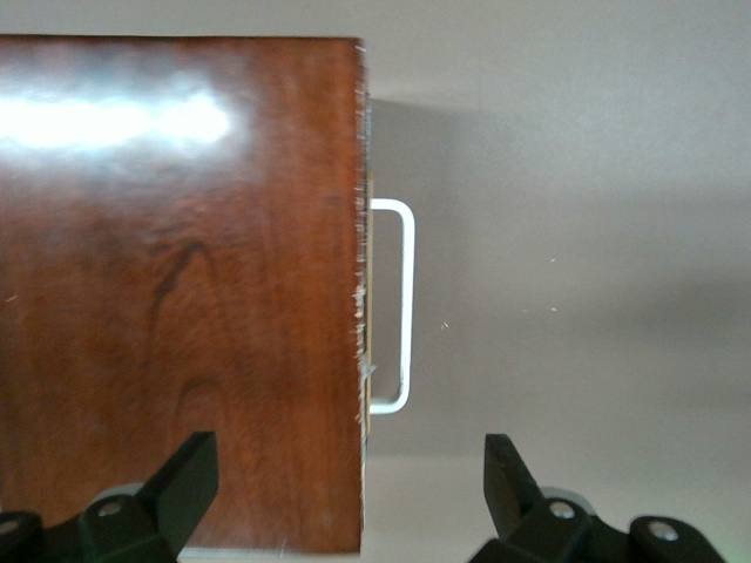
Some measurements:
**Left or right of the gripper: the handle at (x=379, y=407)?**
Right for the handle at (x=379, y=407).

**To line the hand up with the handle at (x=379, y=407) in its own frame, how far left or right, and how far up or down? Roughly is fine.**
Move 0.01 metres right and 0.11 metres down.

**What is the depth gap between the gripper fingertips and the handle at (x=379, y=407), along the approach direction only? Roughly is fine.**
0.36 metres.

